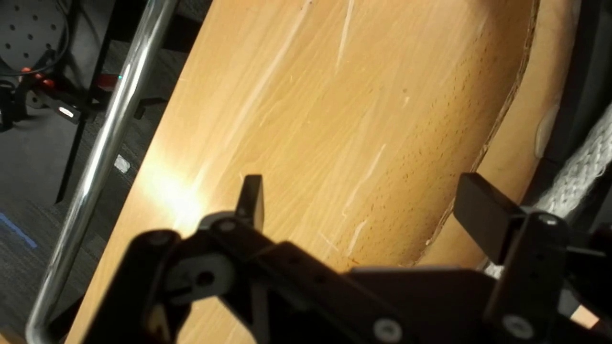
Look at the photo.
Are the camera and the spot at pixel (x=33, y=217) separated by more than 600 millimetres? yes
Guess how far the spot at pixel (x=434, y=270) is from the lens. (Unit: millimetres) 95 millimetres
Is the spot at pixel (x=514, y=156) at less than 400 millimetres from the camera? yes
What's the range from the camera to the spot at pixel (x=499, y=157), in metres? 0.249 metres
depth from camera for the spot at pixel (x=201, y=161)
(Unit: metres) 0.333 metres
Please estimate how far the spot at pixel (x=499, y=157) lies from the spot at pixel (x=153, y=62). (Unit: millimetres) 317 millimetres
